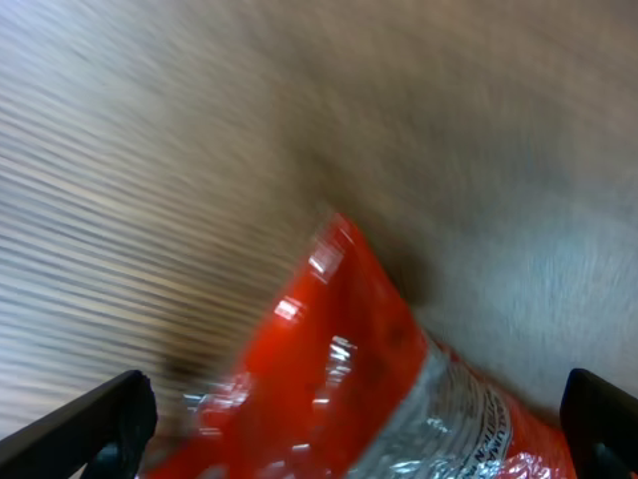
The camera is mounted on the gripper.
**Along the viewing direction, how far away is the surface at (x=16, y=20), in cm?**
8.6 cm

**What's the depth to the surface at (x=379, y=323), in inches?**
4.0 in

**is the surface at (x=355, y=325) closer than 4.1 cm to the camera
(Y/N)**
N

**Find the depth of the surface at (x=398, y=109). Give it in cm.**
9.9 cm

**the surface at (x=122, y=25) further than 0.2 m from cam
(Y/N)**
N

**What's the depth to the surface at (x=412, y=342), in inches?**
4.1 in

